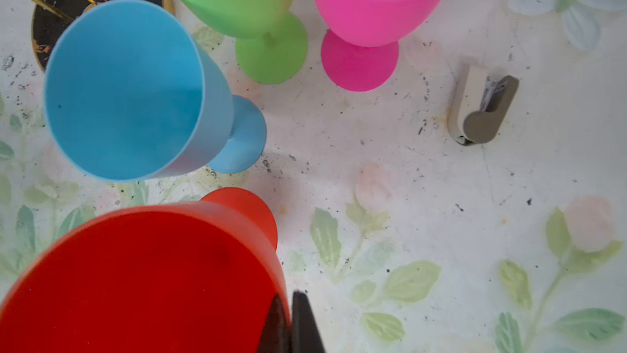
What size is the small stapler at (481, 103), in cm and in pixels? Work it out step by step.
Real size ≈ 5.8 cm
Edges: (469, 144), (489, 79)
Apparent size = √((489 − 469)² + (144 − 79)²) = 68 px
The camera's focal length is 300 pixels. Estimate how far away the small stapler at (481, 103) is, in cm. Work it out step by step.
Distance from the camera = focal length × real size ÷ apparent size = 300 × 5.8 ÷ 68 = 25.6 cm
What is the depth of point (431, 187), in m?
0.277
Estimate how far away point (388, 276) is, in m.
0.275
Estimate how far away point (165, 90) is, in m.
0.211
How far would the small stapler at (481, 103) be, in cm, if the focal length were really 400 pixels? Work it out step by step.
Distance from the camera = focal length × real size ÷ apparent size = 400 × 5.8 ÷ 68 = 34.1 cm
